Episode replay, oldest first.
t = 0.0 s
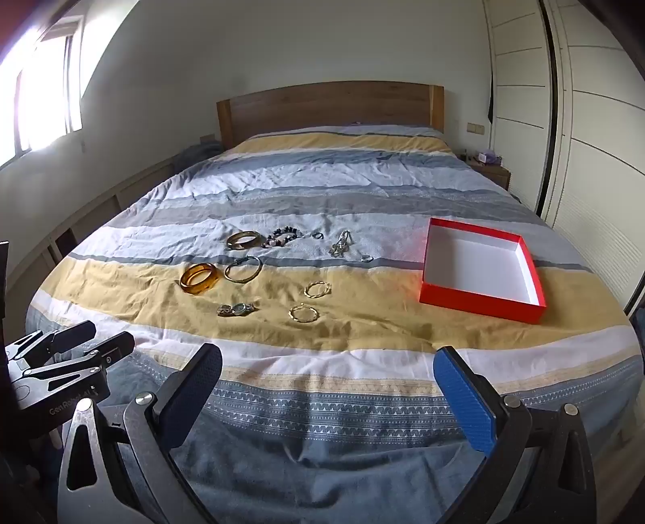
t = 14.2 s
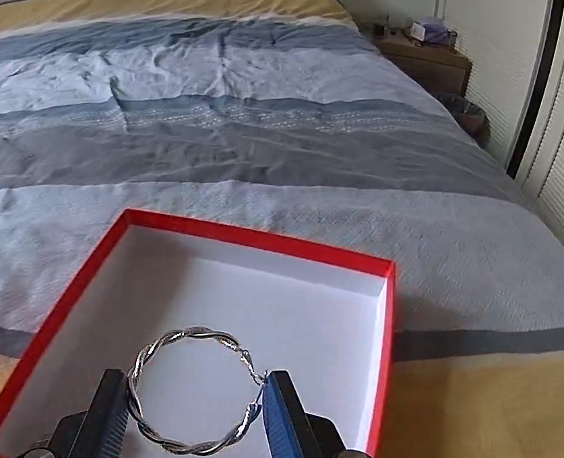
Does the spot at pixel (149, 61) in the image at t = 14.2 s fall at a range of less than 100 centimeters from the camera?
yep
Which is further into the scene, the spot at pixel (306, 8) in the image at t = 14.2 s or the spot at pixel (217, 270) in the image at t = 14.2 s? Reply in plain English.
Out of the spot at pixel (306, 8) in the image at t = 14.2 s and the spot at pixel (217, 270) in the image at t = 14.2 s, the one further from the camera is the spot at pixel (306, 8) in the image at t = 14.2 s.
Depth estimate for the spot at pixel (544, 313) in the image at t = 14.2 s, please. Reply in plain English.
Measured from the camera, the spot at pixel (544, 313) in the image at t = 14.2 s is 32.2 centimeters away.
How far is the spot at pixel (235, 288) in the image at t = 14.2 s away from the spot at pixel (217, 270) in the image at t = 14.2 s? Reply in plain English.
The real-world distance between the spot at pixel (235, 288) in the image at t = 14.2 s and the spot at pixel (217, 270) in the image at t = 14.2 s is approximately 2.2 centimeters.
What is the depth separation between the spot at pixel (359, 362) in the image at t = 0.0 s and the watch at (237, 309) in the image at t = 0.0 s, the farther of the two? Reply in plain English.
Compared with the spot at pixel (359, 362) in the image at t = 0.0 s, the watch at (237, 309) in the image at t = 0.0 s is farther from the lens by 8.0 centimeters.
